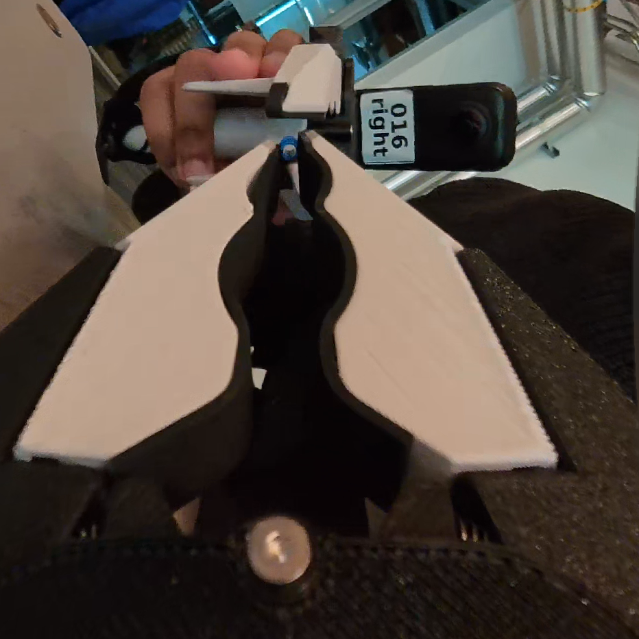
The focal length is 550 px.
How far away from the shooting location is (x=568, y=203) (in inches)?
14.69

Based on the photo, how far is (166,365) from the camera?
0.252ft

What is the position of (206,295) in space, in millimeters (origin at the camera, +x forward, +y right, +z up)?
(86, -18, 5)

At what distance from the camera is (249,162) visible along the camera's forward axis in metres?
0.117

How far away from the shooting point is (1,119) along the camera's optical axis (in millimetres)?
279

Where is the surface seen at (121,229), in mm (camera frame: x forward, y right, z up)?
(373, -140, 65)

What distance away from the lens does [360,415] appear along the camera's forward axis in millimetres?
73

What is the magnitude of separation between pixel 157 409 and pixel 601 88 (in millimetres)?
3416

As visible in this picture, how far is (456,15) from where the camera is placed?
3.701 metres

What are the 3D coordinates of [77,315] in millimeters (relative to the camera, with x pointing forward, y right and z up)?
(82, -36, 1)

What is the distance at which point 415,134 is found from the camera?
0.280 m

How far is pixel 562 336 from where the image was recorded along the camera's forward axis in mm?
84

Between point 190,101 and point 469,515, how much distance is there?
0.691 ft

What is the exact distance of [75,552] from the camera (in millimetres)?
56

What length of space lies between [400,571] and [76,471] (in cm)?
3.6
